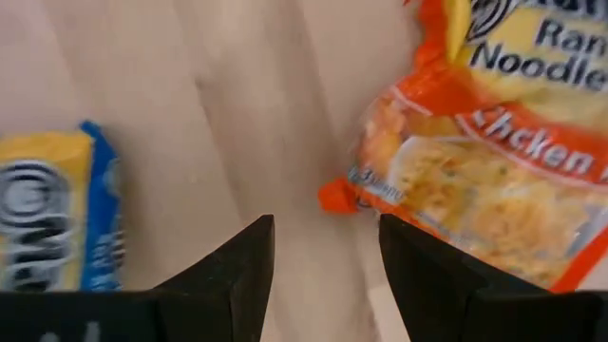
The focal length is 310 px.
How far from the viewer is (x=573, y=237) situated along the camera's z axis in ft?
0.395

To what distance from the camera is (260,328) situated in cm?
8.2

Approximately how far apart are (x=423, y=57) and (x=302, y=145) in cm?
6.0

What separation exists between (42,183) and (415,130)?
0.133 metres

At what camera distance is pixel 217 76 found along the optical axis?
130 mm

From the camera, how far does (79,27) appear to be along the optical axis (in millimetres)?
123

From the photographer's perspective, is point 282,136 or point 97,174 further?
point 282,136

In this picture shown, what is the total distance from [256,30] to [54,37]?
0.081 meters

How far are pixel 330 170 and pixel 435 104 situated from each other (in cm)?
5.1

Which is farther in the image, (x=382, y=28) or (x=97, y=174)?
(x=382, y=28)

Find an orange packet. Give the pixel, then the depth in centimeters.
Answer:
[494,153], 11.5 centimeters

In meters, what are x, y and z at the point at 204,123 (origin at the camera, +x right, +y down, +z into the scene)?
(-0.041, -0.021, 0.132)

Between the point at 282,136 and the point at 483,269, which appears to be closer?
the point at 483,269

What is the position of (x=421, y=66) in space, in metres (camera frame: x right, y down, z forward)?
(0.045, -0.040, 0.116)

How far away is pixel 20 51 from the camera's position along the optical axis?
0.401 ft

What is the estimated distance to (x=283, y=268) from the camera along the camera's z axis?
0.471ft

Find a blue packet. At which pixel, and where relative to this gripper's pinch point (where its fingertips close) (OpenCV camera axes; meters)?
(52, 223), offset (-0.092, -0.002, -0.009)

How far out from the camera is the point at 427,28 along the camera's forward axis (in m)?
0.118

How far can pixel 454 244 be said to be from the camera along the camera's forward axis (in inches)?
4.84
